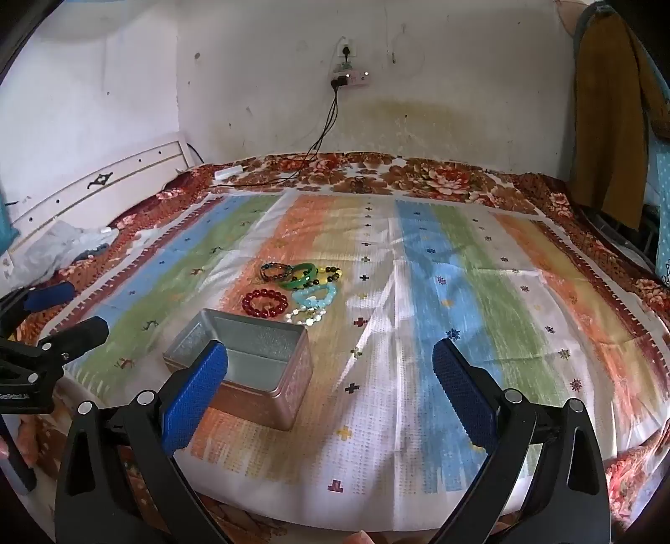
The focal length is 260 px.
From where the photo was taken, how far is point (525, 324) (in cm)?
32.8

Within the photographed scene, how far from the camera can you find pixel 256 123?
107.2cm

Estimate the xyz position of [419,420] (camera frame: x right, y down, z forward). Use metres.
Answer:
(0.089, 0.152, 0.225)

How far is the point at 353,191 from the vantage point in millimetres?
884

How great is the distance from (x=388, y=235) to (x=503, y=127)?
0.91 m

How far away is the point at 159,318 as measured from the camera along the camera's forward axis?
35.1 centimetres

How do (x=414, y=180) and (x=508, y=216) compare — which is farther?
(x=414, y=180)

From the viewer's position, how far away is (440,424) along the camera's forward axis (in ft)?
0.72

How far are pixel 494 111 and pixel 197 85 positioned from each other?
1.50 m

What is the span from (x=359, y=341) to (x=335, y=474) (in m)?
0.18

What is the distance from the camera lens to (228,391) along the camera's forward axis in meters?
0.20

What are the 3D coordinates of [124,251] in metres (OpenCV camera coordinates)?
(-0.612, -0.067, 0.565)

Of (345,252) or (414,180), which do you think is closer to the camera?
(345,252)

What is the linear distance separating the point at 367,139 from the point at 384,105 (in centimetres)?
17.9

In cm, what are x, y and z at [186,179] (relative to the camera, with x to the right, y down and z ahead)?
(-71.4, -45.8, 104.0)

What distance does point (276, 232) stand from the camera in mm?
616

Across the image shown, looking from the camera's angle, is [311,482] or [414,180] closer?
[311,482]

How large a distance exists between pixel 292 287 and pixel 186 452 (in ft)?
0.99

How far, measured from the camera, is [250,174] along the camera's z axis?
104.9 centimetres

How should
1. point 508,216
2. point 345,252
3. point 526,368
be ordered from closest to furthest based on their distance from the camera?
point 526,368 → point 345,252 → point 508,216

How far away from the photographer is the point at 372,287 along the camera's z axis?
0.42 meters

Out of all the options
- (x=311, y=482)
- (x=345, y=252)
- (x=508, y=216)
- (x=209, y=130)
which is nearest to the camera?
(x=311, y=482)

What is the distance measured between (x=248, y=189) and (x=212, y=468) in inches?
37.17
